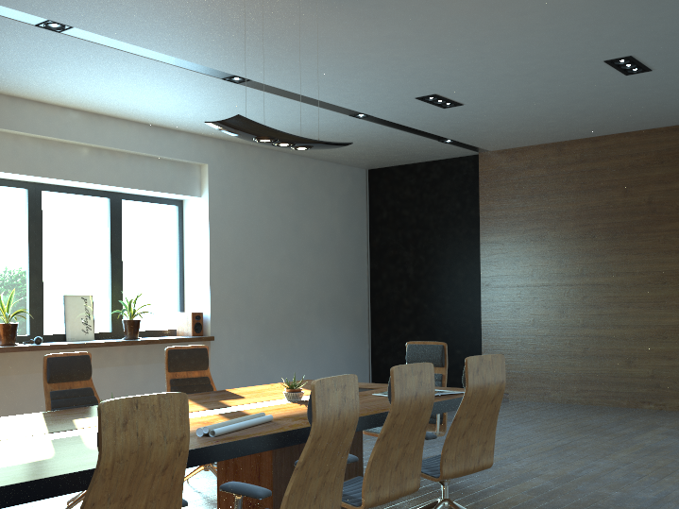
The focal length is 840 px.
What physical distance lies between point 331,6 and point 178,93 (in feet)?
9.66

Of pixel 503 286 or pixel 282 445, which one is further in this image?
pixel 503 286

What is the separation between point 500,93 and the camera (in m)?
9.30

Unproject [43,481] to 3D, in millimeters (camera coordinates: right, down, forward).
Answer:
(-1113, 853, 3070)

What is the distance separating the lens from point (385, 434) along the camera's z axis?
4215 millimetres

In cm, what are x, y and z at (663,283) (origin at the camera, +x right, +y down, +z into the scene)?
(425, 39, 1116)

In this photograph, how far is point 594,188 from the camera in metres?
11.8

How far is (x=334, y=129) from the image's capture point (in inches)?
431

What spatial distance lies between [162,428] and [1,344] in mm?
6500

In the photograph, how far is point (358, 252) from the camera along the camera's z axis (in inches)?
546

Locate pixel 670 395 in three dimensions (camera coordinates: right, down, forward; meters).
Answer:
(4.33, 1.84, 11.02)

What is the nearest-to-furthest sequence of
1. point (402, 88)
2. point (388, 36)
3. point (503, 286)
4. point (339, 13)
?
point (339, 13)
point (388, 36)
point (402, 88)
point (503, 286)

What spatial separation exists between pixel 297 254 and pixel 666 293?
5.16 m

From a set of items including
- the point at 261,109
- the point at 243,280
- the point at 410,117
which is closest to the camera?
the point at 261,109

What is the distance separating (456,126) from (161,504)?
8.53m

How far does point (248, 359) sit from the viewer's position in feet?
38.1

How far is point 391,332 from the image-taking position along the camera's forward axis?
13757mm

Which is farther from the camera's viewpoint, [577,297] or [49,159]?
[577,297]

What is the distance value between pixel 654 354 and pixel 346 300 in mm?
4737

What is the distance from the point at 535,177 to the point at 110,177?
602cm

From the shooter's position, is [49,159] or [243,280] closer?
[49,159]

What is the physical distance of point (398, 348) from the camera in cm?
1366

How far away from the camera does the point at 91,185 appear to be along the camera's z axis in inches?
392
